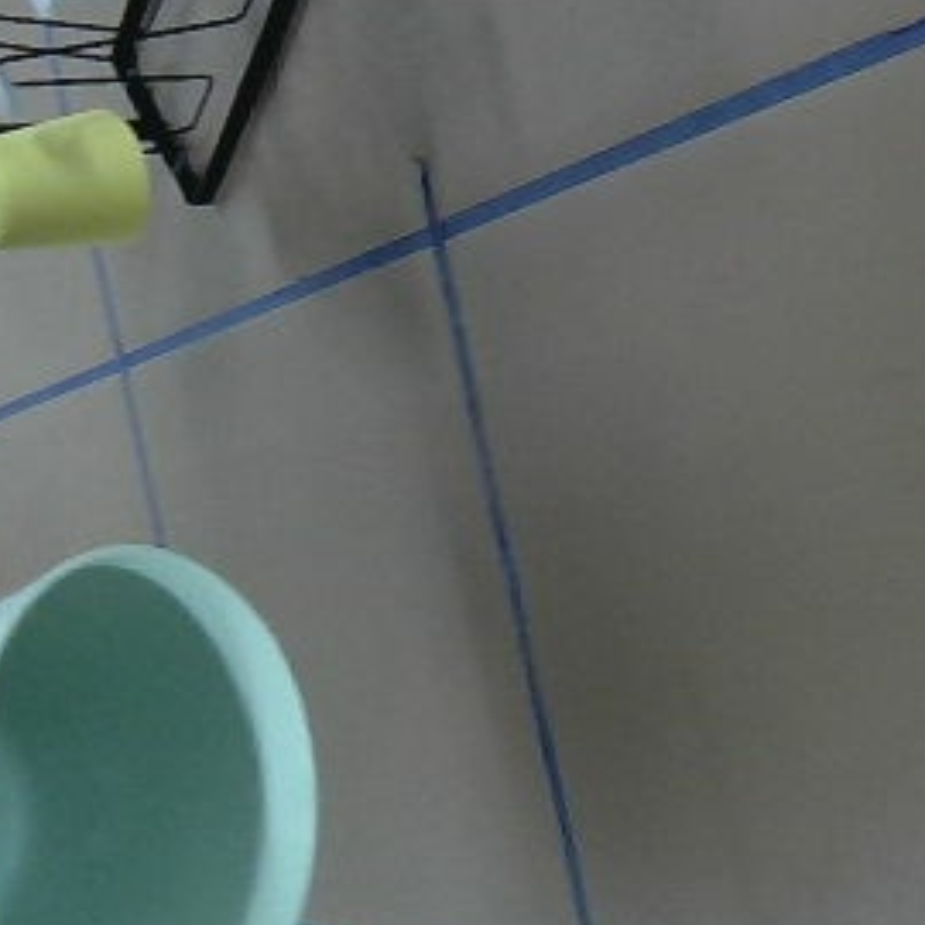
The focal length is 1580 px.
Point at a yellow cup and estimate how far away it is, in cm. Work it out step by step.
Position in the image: (66, 179)
Endpoints: (53, 121), (53, 244)
Size in the image = 244 - 121 = 123 px
True size ≈ 6.7 cm
Distance from the camera = focal length · true size / size in the image = 1580 · 6.7 / 123 = 86.1 cm
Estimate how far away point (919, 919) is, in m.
0.62
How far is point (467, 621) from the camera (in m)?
0.84
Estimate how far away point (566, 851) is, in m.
0.80
